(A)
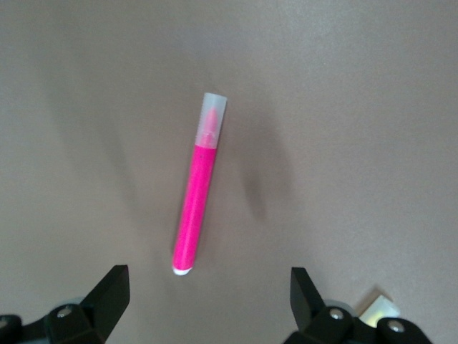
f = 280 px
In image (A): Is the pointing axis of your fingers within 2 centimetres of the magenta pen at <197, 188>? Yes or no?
No

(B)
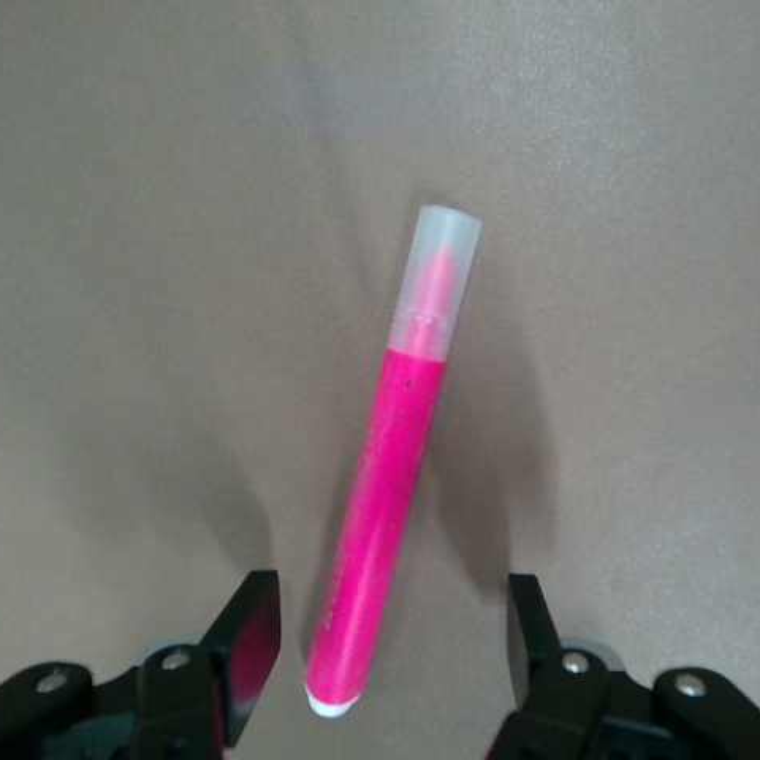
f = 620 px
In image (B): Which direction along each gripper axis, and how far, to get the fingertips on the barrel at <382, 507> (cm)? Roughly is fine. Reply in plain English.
It's 0 centimetres left, 3 centimetres up and 1 centimetre back.

